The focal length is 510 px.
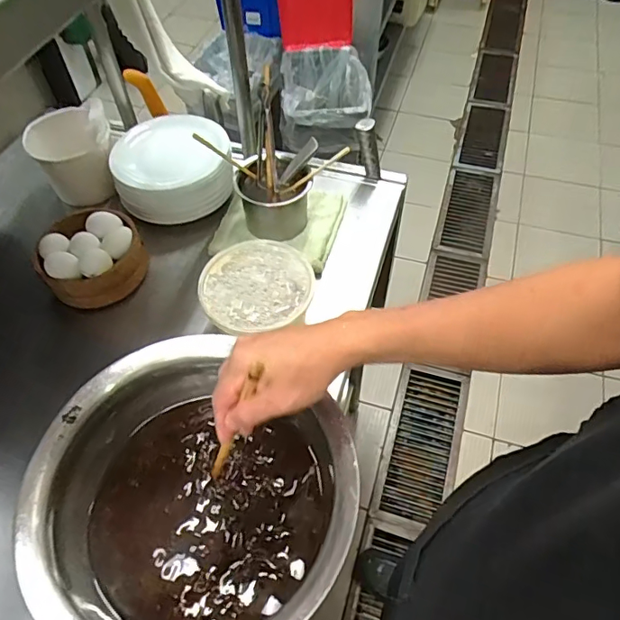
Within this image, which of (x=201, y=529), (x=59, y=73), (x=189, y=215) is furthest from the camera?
(x=59, y=73)

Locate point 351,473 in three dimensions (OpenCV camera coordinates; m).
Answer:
(0.037, 0.145, 0.450)

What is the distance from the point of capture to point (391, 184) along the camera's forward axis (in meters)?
0.892

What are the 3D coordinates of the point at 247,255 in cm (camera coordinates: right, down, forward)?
(-8.5, -7.4, 68.8)

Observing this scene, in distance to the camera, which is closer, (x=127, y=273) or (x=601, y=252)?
(x=127, y=273)

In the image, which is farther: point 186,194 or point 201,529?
point 186,194

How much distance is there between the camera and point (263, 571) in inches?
19.35

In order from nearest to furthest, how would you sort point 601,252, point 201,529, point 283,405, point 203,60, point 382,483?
point 283,405 < point 201,529 < point 382,483 < point 203,60 < point 601,252

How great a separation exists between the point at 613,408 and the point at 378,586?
1.181 m

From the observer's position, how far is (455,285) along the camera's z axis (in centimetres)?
189.1

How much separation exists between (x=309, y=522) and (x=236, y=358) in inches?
8.50

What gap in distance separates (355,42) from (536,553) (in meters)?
1.842

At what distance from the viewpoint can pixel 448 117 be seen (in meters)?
2.405

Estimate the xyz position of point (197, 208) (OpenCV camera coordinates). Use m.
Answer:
(-0.178, -0.161, 0.805)

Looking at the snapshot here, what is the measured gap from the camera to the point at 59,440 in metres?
0.475

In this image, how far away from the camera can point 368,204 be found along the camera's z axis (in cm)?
90.1

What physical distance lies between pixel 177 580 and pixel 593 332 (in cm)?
43.1

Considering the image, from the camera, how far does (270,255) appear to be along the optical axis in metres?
0.685

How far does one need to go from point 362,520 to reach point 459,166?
154.6 cm

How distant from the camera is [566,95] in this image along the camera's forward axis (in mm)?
2483

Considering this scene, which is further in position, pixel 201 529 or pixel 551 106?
pixel 551 106

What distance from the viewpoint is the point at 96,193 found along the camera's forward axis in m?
0.859

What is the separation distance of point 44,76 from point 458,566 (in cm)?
264.1
